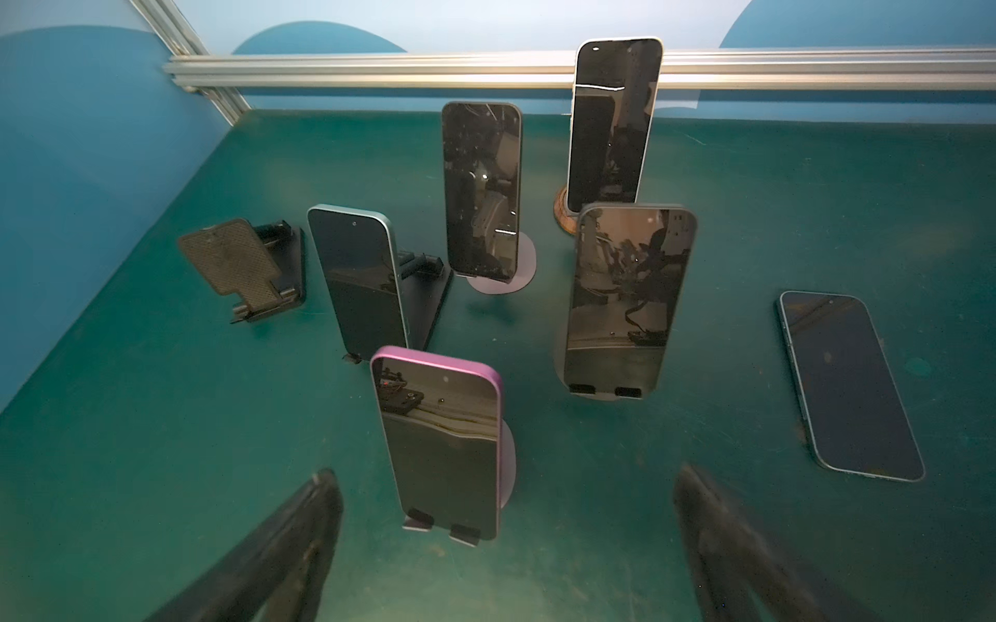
The empty black stand at pixel (237,270) is fixed. To meet it, should the pink-cased phone at pixel (442,447) go farther from the camera or closer to the camera? Reply with one of those two words.
farther
Compared to the pink-cased phone at pixel (442,447), does the empty black stand at pixel (237,270) lie to the left or the right in this wrist-camera image?
left
with the pink-cased phone at pixel (442,447) as reference, is the empty black stand at pixel (237,270) up or down in the image
up
